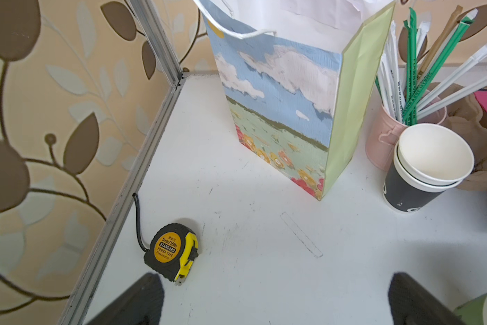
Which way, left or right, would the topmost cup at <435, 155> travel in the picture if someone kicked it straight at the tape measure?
left
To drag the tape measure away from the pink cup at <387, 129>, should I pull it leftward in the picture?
yes
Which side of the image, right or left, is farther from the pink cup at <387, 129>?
left
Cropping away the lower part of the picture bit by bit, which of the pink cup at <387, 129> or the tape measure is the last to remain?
the pink cup
